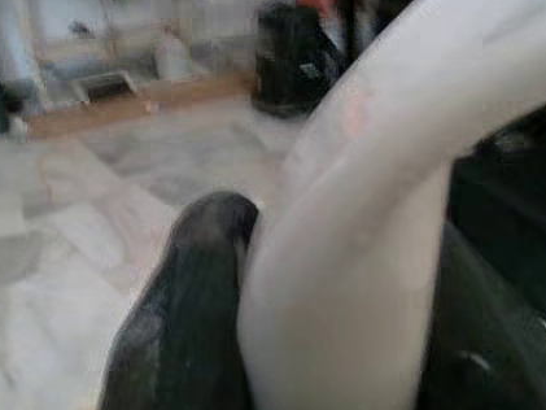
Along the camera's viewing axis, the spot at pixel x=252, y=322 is 0.062 meters out.
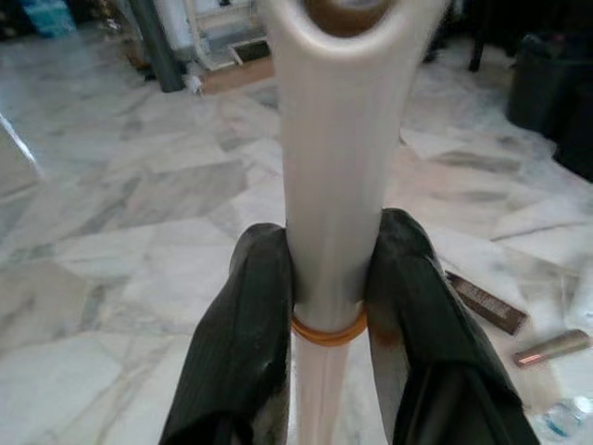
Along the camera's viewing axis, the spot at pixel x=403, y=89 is 0.062 meters out.
